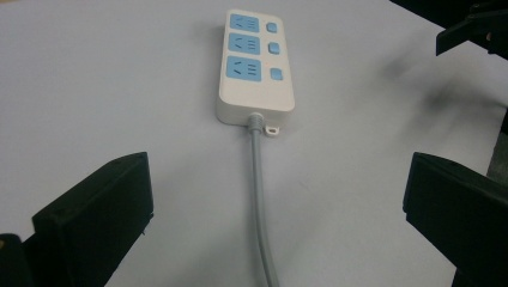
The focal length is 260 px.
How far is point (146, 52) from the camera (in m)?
0.287
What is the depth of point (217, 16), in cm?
35.5
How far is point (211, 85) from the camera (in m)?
0.276
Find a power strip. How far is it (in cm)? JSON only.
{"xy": [256, 84], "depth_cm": 24.7}
